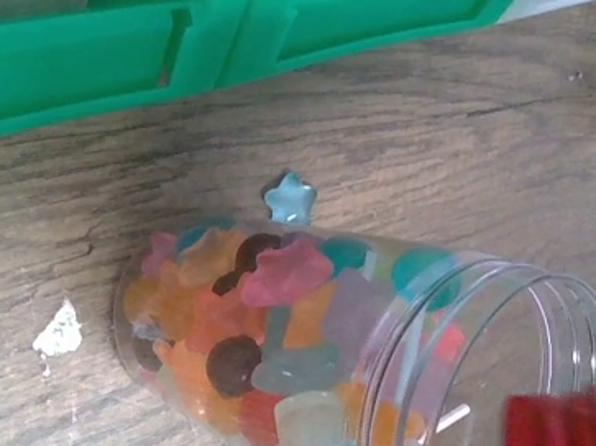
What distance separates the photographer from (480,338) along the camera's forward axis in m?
0.126

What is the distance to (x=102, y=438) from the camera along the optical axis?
193mm

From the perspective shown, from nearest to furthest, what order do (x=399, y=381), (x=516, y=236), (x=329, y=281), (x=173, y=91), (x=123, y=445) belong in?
1. (x=399, y=381)
2. (x=329, y=281)
3. (x=173, y=91)
4. (x=123, y=445)
5. (x=516, y=236)

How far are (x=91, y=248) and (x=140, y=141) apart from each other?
0.035 metres

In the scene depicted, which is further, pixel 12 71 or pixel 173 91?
pixel 173 91

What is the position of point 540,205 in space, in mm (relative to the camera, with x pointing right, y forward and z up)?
(121, 334, 8)

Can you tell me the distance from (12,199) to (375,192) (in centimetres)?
13.9

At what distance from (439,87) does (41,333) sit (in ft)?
0.609

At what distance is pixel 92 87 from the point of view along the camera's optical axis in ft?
0.483

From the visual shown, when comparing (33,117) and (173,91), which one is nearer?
(33,117)

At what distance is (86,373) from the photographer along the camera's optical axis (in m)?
0.188

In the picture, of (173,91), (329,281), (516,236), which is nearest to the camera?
(329,281)

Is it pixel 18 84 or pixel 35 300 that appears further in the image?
pixel 35 300

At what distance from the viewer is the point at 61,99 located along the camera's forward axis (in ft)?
0.471

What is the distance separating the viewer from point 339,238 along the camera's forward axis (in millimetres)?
156

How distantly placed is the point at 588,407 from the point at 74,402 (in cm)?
14.1

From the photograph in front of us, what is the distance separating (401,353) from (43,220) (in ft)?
0.361

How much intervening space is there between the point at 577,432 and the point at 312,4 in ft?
0.389

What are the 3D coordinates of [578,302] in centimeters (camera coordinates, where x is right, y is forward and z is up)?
(5.9, 13.9, -1.7)

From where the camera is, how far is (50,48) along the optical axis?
0.433 ft

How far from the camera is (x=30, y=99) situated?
0.138 m

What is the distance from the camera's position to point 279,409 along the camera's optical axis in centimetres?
13.4

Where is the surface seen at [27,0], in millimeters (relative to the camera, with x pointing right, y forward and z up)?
(-69, 163, 56)
